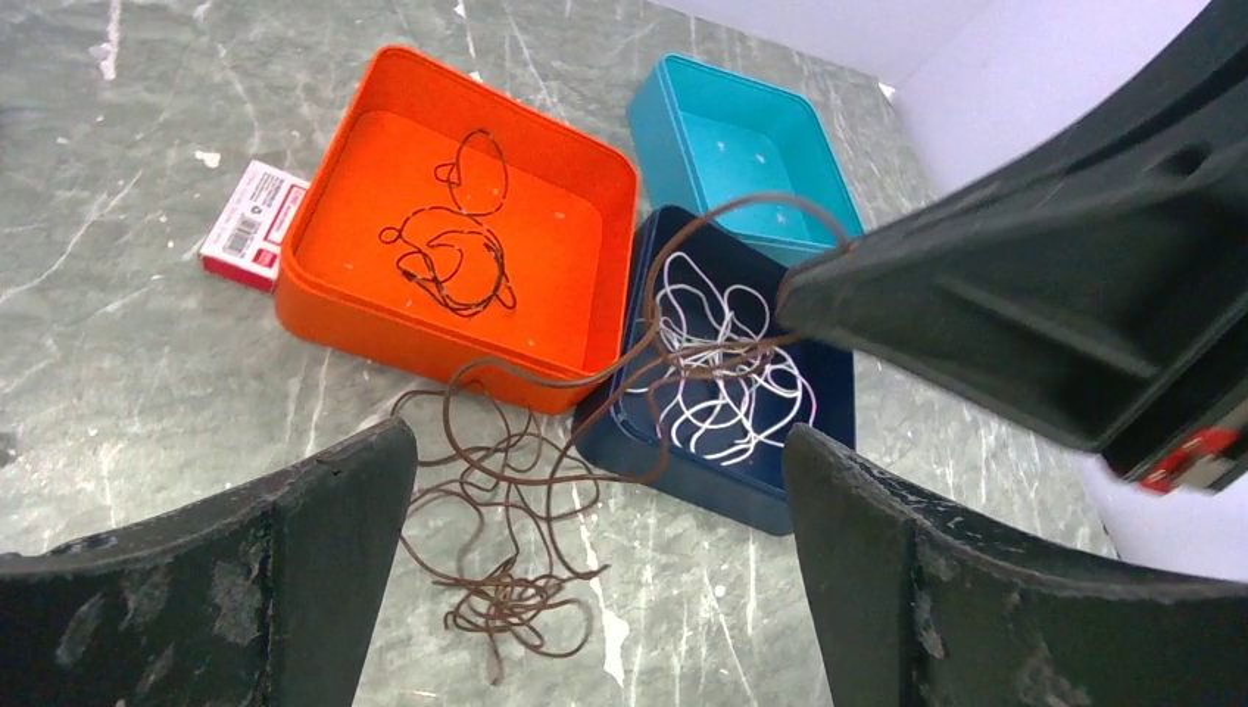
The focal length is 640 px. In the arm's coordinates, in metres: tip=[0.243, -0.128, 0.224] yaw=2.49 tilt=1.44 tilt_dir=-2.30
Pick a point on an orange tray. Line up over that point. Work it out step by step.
Orange tray: pixel (470, 198)
Going straight down, the gripper lands at: (396, 587)
Error right in the image ≈ 0.000 m
Error up in the image ≈ 0.254 m
Image right, in the arm's axes = (cos(yaw), sin(yaw)) = (cos(2.49), sin(2.49)) = (-0.795, 0.606)
Image up, in the arm's axes = (-sin(yaw), cos(yaw)) = (-0.606, -0.795)
Move = error right × image right + error up × image up = 0.000 × (-0.795, 0.606) + 0.254 × (-0.606, -0.795) = (-0.154, -0.202) m
Target = tip + move = (0.243, -0.128) + (-0.154, -0.202) = (0.089, -0.330) m
Length of the move = √((-0.154)² + (-0.202)²) = 0.254 m
Lined up before the move (within 0.02 m)? 0.254 ≥ 0.02, so no
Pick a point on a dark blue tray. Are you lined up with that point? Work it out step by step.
Dark blue tray: pixel (739, 489)
Going straight down, the gripper lands at: (396, 587)
Error right in the image ≈ 0.182 m
Error up in the image ≈ 0.068 m
Image right, in the arm's axes = (cos(yaw), sin(yaw)) = (cos(2.49), sin(2.49)) = (-0.795, 0.606)
Image up, in the arm's axes = (-sin(yaw), cos(yaw)) = (-0.606, -0.795)
Move = error right × image right + error up × image up = 0.182 × (-0.795, 0.606) + 0.068 × (-0.606, -0.795) = (-0.186, 0.056) m
Target = tip + move = (0.243, -0.128) + (-0.186, 0.056) = (0.057, -0.072) m
Length of the move = √((-0.186)² + 0.056²) = 0.194 m
Lined up (within 0.02 m)? 0.194 ≥ 0.02, so no
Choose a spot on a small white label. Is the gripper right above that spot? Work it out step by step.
Small white label: pixel (253, 221)
Going straight down, the gripper lands at: (396, 587)
Error right in the image ≈ -0.112 m
Error up in the image ≈ 0.173 m
Image right, in the arm's axes = (cos(yaw), sin(yaw)) = (cos(2.49), sin(2.49)) = (-0.795, 0.606)
Image up, in the arm's axes = (-sin(yaw), cos(yaw)) = (-0.606, -0.795)
Move = error right × image right + error up × image up = -0.112 × (-0.795, 0.606) + 0.173 × (-0.606, -0.795) = (-0.016, -0.205) m
Target = tip + move = (0.243, -0.128) + (-0.016, -0.205) = (0.227, -0.333) m
Length of the move = √((-0.016)² + (-0.205)²) = 0.206 m
Lined up (within 0.02 m)? 0.206 ≥ 0.02, so no
